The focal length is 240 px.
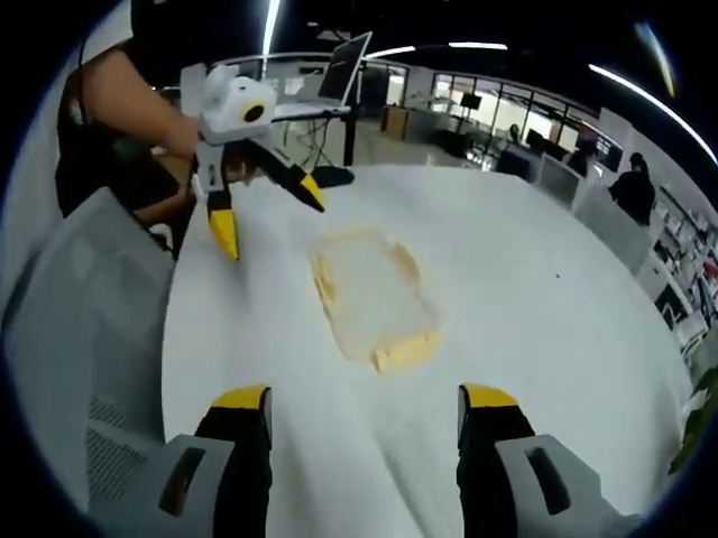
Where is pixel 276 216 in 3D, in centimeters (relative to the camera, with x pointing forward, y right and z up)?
(36.1, -14.1, 9.6)

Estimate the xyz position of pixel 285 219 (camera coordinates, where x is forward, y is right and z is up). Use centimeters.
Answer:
(35.8, -12.3, 9.1)

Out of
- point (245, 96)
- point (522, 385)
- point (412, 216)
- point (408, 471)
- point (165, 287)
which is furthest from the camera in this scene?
point (412, 216)

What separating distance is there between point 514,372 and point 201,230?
1.574 feet

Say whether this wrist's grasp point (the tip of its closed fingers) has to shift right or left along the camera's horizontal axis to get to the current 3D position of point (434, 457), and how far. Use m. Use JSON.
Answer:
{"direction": "right", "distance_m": 0.045}

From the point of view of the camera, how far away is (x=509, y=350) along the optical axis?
0.22 meters

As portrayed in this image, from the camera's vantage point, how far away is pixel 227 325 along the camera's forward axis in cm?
21.0

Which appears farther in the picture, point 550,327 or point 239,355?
point 550,327

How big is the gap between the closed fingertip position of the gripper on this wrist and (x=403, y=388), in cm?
7.5

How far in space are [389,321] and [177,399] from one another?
22.4 cm

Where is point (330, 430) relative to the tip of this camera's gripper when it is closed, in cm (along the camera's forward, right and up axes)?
(2.6, -3.6, -6.4)

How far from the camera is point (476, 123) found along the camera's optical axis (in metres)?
3.85

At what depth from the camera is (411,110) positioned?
382.3 centimetres

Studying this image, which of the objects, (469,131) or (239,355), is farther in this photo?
(469,131)

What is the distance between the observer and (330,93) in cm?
56.3

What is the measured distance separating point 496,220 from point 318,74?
18.216 feet

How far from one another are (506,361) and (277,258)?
296 mm

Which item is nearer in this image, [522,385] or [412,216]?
[522,385]

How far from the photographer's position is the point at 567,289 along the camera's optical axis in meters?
0.30

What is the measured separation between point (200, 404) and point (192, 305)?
0.12 metres

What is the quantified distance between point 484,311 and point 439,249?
4.65 inches

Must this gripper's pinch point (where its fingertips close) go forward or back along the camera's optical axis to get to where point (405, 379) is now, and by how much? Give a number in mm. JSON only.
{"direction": "forward", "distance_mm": 64}

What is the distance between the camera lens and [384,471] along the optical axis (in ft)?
0.43

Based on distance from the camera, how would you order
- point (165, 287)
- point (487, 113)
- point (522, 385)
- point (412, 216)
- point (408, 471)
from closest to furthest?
point (408, 471), point (522, 385), point (165, 287), point (412, 216), point (487, 113)

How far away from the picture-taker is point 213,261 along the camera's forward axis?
10.79 inches

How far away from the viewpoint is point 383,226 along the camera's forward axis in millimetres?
363

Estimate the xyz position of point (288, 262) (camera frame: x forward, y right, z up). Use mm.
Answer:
(285, -92, 16)
